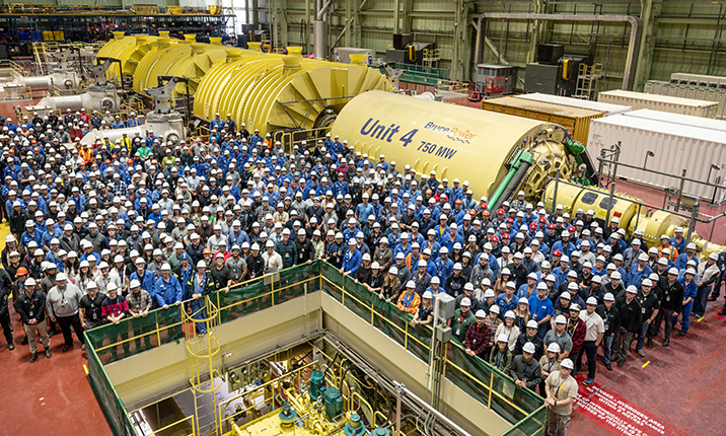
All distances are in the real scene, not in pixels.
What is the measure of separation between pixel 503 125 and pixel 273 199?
680cm

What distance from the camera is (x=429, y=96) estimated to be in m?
25.0

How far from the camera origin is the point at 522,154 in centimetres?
1451

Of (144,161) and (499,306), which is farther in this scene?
(144,161)

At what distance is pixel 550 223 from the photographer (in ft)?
42.3

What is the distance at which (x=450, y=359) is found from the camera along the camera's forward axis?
28.4 feet

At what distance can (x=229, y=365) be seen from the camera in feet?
35.7

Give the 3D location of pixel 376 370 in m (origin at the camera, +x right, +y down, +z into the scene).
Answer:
(0.26, 3.02, 10.79)

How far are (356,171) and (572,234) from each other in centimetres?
622

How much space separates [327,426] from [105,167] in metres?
9.80

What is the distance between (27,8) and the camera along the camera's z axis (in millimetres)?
44515

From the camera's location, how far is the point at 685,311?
1046cm

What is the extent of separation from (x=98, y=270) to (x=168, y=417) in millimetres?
4240

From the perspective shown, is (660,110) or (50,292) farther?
(660,110)

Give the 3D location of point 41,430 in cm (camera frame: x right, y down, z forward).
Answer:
(-470, 310, 780)

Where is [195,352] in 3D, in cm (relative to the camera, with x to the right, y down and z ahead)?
(-302, 241, 966)

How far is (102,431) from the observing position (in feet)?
25.9

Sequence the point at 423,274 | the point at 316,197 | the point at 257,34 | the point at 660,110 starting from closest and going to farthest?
the point at 423,274
the point at 316,197
the point at 660,110
the point at 257,34

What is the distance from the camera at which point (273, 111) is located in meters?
19.3

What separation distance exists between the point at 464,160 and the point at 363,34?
107 feet

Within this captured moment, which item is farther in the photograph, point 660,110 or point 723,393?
point 660,110

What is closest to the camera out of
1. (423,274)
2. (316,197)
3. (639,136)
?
(423,274)

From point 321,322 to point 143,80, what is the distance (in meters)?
23.2
